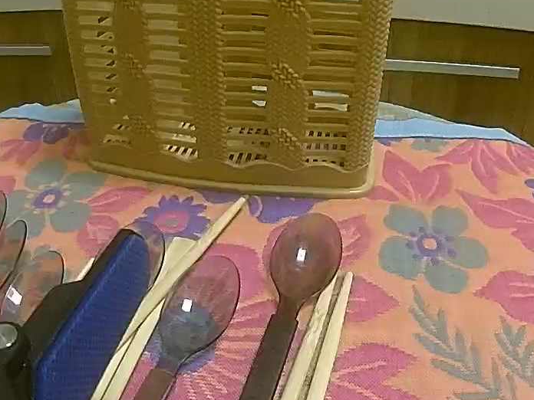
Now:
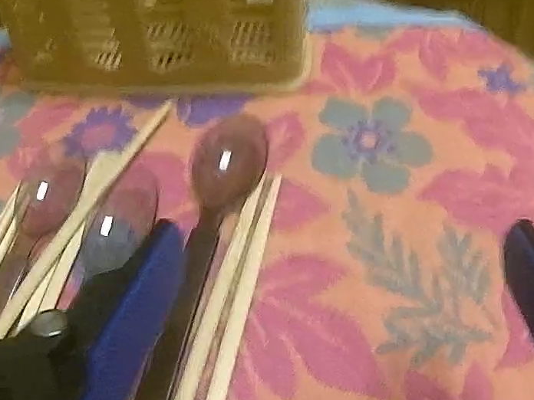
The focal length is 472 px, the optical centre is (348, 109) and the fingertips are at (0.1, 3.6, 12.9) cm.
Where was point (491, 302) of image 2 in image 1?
out of view
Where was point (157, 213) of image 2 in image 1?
[238, 301]
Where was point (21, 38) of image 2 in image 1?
[95, 119]
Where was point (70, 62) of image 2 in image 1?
[144, 148]
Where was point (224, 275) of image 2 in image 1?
[301, 359]
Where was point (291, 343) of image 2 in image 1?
out of view
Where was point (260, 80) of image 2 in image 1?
[328, 184]
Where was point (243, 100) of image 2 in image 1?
[312, 201]
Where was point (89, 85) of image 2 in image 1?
[158, 173]
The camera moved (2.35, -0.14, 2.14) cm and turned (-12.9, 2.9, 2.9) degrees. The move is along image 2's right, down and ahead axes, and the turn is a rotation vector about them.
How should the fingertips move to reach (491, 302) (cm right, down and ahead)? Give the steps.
Same point in image 1: out of view, so can't triangulate
Estimated depth ≈ 16.7 cm
Right of the camera ≈ 5.6 cm
Down from the camera ≈ 7.5 cm
Offset = (right, down, depth) − fingertips = (5.6, 7.5, 16.7) − (0.1, 3.6, 12.9) = (5.5, 3.9, 3.8) cm
Between the fingers? no
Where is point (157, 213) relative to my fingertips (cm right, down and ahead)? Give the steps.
Same point in image 1: (238, 301)
Lens distortion: too large to triangulate
Estimated depth ≈ 19.0 cm
Right of the camera ≈ -8.3 cm
Down from the camera ≈ 4.5 cm
Offset = (right, down, depth) − fingertips = (-8.3, 4.5, 19.0) − (0.1, 3.6, 12.9) = (-8.4, 0.9, 6.1) cm
Between the fingers? no
